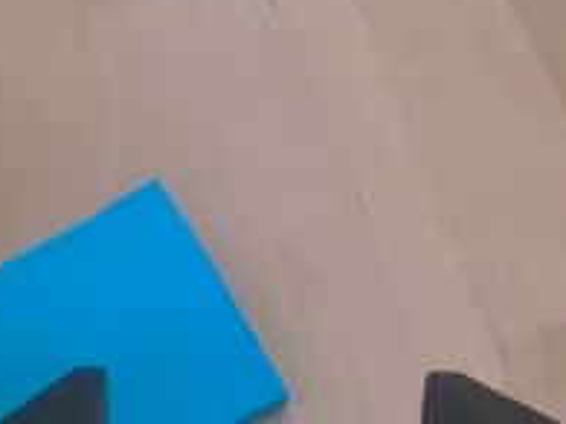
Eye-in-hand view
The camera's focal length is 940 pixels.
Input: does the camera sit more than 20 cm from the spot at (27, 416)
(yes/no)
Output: no
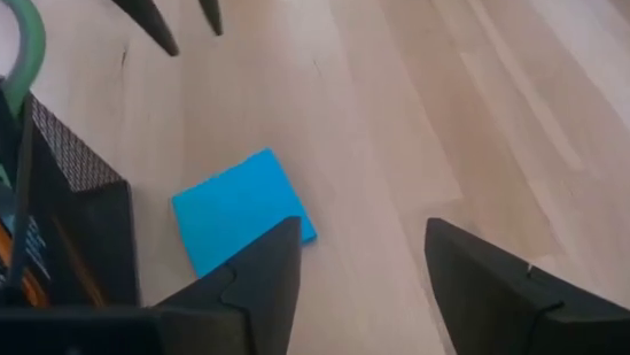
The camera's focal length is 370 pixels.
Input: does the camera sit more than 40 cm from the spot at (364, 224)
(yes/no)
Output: no
